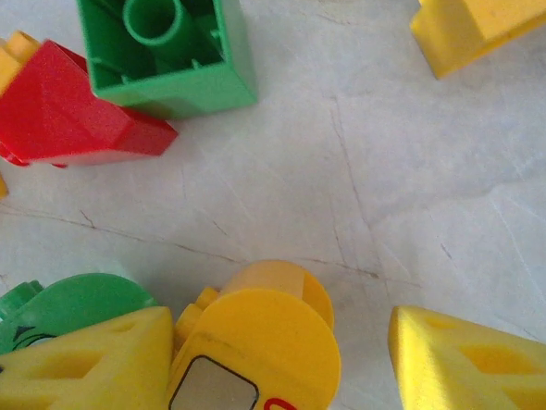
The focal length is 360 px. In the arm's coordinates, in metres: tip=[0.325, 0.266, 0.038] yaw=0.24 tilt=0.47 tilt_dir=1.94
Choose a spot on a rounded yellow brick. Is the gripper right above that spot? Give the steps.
Rounded yellow brick: at (261, 345)
Spot straight below the gripper: (281, 326)
Gap right in the picture ≈ -0.003 m
Gap up in the picture ≈ -0.001 m
Picture right, in the arm's axes = (cos(yaw), sin(yaw)) = (cos(0.24), sin(0.24)) = (0.971, 0.238)
Picture up, in the arm's axes = (-sin(yaw), cos(yaw)) = (-0.238, 0.971)
Move = gap right * picture right + gap up * picture up = -0.003 * (0.971, 0.238) + (-0.001) * (-0.238, 0.971) = (-0.003, -0.002) m
Target = tip + move = (0.325, 0.266) + (-0.003, -0.002) = (0.322, 0.264) m
Distance to move = sqrt((-0.003)^2 + (-0.002)^2) = 0.004 m
Lined up (within 0.02 m)? 0.004 < 0.02, so yes
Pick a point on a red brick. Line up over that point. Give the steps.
Red brick: at (62, 114)
Spot straight below the gripper: (281, 326)
Gap right in the picture ≈ -0.053 m
Gap up in the picture ≈ 0.055 m
Picture right, in the arm's axes = (cos(yaw), sin(yaw)) = (cos(0.24), sin(0.24)) = (0.971, 0.238)
Picture up, in the arm's axes = (-sin(yaw), cos(yaw)) = (-0.238, 0.971)
Move = gap right * picture right + gap up * picture up = -0.053 * (0.971, 0.238) + 0.055 * (-0.238, 0.971) = (-0.065, 0.041) m
Target = tip + move = (0.325, 0.266) + (-0.065, 0.041) = (0.260, 0.307) m
Distance to move = sqrt((-0.065)^2 + 0.041^2) = 0.077 m
Lined up before the move (within 0.02 m)? 0.077 >= 0.02, so no
